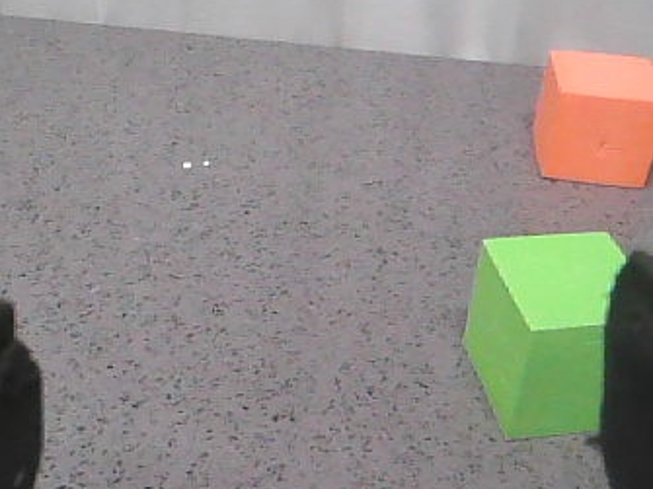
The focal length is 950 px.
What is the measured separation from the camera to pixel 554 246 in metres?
0.42

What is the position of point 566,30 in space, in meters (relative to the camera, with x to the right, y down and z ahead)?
(0.177, -0.158, 0.693)

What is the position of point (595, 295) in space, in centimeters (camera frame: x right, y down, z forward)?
(11.1, 2.1, 39.6)

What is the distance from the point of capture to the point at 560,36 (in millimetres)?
697

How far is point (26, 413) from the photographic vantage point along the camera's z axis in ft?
0.34

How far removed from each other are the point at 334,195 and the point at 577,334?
0.673 ft

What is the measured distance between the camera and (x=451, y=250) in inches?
20.35

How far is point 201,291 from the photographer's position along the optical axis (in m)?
0.48

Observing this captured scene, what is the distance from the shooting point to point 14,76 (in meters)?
0.64

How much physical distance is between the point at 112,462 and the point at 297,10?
1.340 ft

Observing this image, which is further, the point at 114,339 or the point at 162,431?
the point at 114,339

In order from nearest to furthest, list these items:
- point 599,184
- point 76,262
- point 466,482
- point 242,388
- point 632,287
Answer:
1. point 632,287
2. point 466,482
3. point 242,388
4. point 76,262
5. point 599,184

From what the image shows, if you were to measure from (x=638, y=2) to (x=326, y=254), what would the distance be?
1.096 feet

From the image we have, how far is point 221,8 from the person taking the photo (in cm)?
70.5

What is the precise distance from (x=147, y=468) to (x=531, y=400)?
0.16m

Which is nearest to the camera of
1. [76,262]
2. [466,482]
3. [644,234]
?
[466,482]

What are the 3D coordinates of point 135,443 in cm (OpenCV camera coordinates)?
(-7.8, 8.0, 40.1)

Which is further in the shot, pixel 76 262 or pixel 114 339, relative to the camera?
pixel 76 262

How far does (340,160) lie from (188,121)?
0.10 meters

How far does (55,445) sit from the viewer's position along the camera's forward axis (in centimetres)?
39.9

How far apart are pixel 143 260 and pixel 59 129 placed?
0.476ft

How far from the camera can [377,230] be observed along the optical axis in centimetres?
52.7

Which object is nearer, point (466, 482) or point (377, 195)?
point (466, 482)
